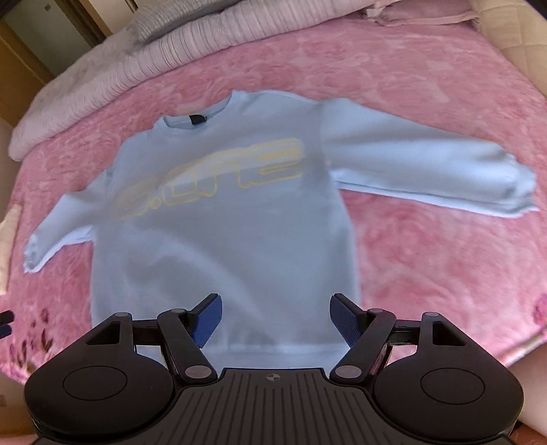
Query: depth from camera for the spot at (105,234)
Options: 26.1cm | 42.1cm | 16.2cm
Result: 42.1cm
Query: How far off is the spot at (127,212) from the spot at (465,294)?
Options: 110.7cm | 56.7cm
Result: 56.7cm
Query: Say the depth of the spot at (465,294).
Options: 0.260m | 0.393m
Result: 0.260m
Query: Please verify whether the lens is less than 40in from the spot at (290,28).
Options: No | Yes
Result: Yes
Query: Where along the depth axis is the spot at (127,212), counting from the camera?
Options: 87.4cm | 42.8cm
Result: 42.8cm
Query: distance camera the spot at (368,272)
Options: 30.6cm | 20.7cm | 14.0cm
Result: 30.6cm
